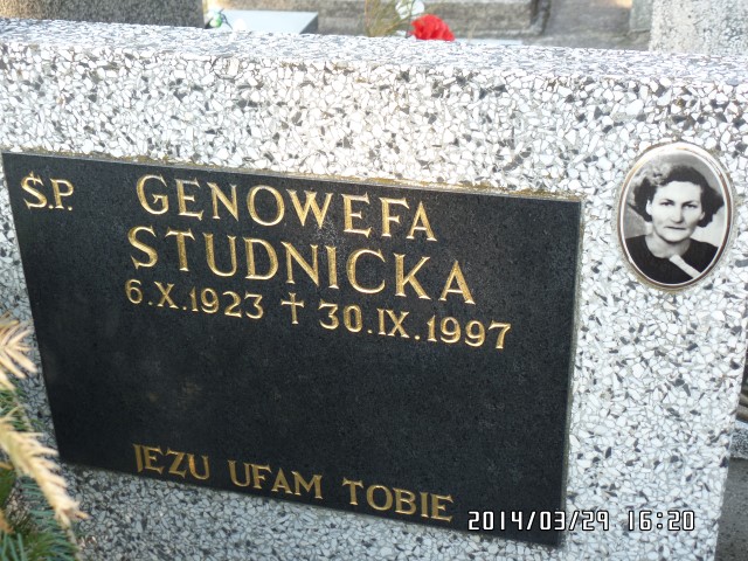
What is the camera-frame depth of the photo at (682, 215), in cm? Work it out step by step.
Opposite edges: (675, 142), (675, 287)
True span across the line of sight ≈ 12.7 cm
Span in pixels = 287 - 142 = 145 px
Focal length ≈ 1120 px
Distance from the camera = focal length × true span / span in pixels = 1120 × 12.7 / 145 = 98.1 cm
